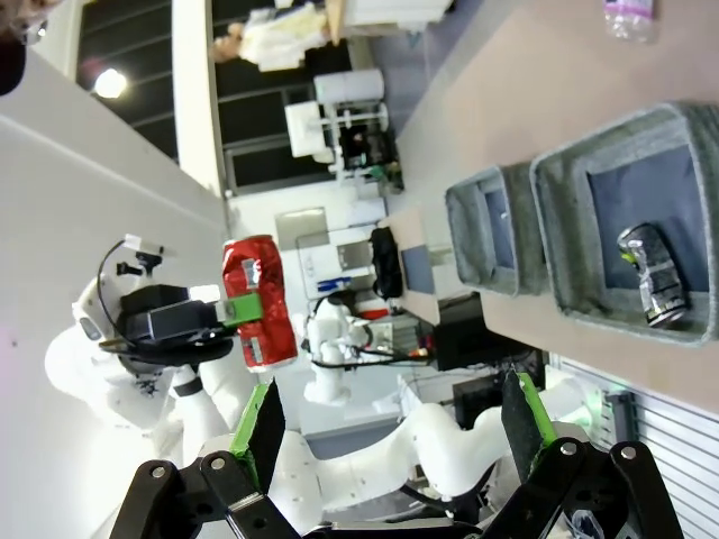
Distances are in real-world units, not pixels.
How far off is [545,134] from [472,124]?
0.953 feet

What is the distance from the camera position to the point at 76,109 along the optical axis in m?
2.116

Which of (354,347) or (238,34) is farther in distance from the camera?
(238,34)

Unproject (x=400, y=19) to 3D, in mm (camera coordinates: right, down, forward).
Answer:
(301, -1786, 2443)

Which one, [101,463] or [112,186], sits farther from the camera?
[112,186]

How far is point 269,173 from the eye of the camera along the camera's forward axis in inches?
222.63

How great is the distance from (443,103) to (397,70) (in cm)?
130.3

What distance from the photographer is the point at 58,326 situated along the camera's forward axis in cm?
174.8

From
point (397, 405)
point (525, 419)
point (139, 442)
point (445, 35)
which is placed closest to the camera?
point (525, 419)

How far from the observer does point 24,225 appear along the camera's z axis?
1560 mm

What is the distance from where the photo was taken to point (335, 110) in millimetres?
4784

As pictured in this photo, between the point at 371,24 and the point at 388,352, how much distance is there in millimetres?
2190

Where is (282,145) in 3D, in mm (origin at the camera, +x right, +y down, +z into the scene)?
(-1059, -1916, 5642)

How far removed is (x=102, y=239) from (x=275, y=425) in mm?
2800

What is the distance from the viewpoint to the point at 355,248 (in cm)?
557.0

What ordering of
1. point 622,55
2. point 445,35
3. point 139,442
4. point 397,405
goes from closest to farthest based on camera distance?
point 622,55, point 139,442, point 445,35, point 397,405

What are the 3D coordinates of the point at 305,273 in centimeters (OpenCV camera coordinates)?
(-69.9, -8.2, 557.1)

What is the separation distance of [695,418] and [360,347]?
5.632ft

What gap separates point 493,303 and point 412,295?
4.234 feet

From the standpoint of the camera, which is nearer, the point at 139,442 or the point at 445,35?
the point at 139,442

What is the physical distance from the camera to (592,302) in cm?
51.5

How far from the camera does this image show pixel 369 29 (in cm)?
273.0

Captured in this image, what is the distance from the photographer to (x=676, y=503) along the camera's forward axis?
0.489m
